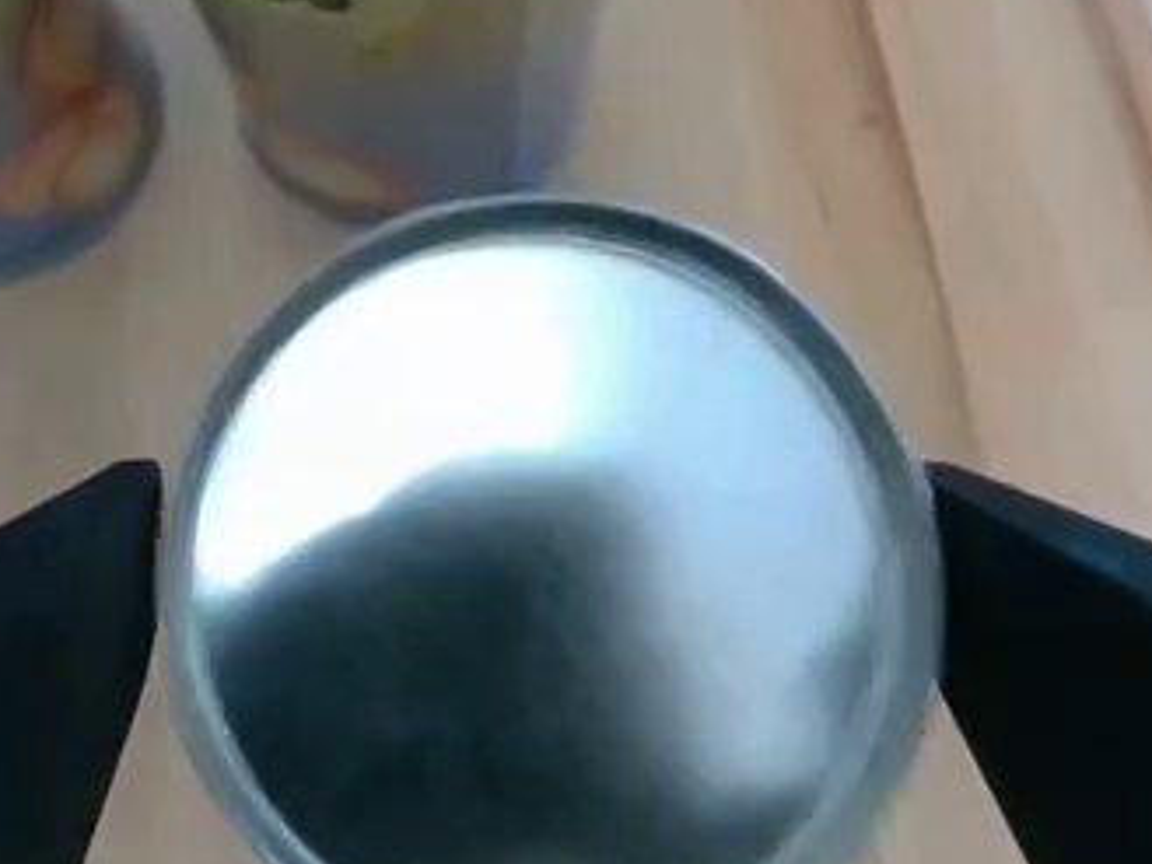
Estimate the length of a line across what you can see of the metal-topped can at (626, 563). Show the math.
Physical size ≈ 6.5 cm
Endpoints: (159, 563), (940, 563)
Apparent size = 940 - 159 = 781 px
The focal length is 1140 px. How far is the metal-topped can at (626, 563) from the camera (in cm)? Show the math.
Distance = focal length × physical size / apparent size = 1140 × 6.5 / 781 = 9.5 cm
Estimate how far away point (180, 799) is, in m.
0.187
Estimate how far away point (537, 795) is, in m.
0.089
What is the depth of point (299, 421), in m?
0.100
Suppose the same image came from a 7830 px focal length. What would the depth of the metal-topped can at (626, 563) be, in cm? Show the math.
Distance = focal length × physical size / apparent size = 7830 × 6.5 / 781 = 65.2 cm
